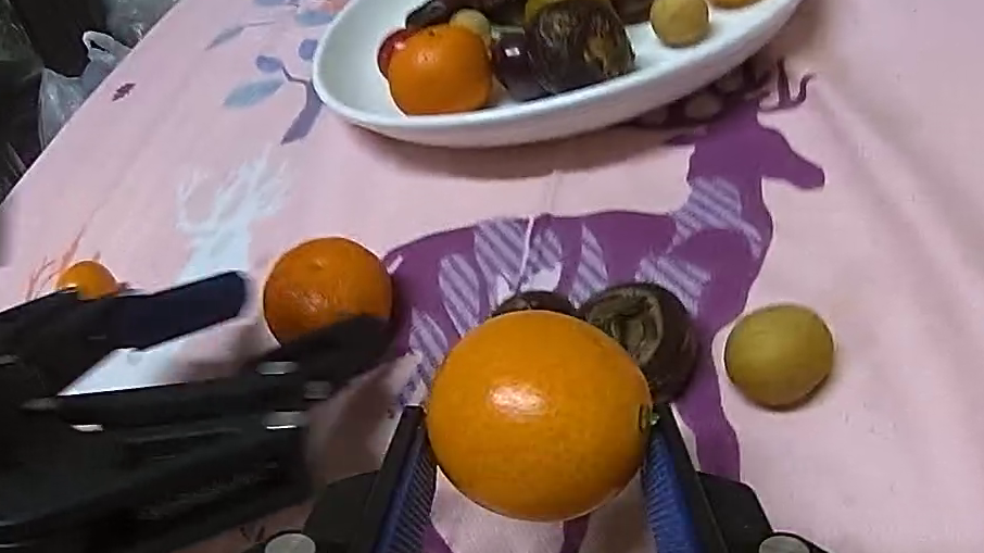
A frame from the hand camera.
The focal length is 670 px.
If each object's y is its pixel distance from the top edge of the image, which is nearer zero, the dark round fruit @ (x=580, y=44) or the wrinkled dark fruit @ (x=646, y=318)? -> The dark round fruit
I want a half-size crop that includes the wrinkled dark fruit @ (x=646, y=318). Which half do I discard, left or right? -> Left
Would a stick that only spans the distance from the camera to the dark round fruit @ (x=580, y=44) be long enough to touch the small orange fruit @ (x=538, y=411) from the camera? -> Yes
